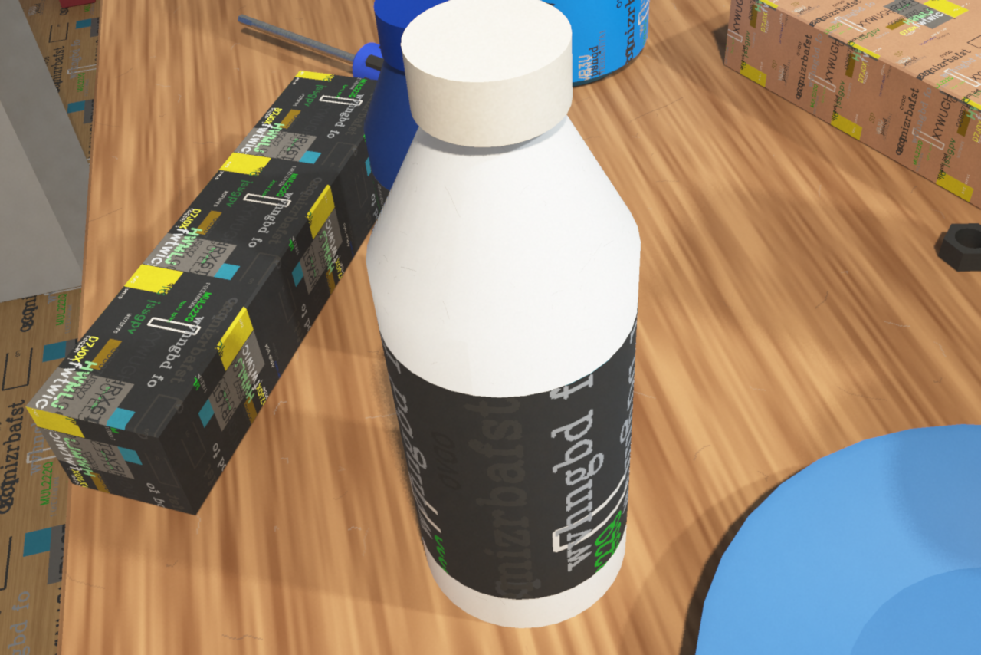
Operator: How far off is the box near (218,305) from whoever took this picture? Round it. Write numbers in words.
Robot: twelve inches
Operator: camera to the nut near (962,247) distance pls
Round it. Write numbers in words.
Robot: fourteen inches
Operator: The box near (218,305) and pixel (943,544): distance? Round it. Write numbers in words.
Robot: nine inches
